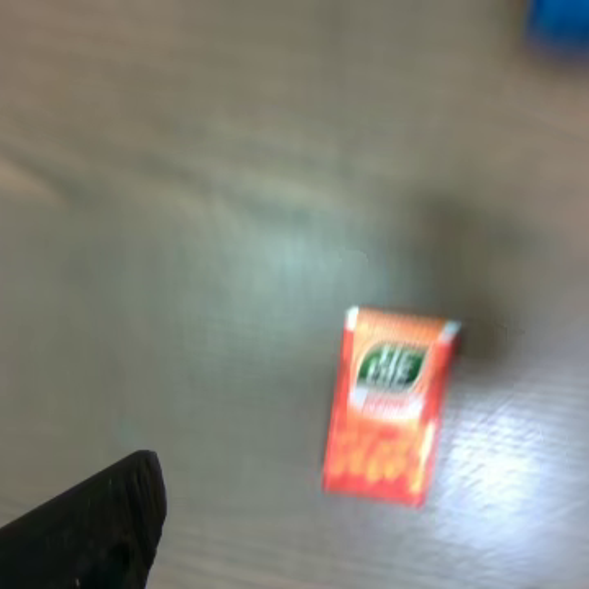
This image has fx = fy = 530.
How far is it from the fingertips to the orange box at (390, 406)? Looks like 0.088 meters.
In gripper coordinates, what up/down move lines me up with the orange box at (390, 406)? The gripper should go 0.042 meters down.
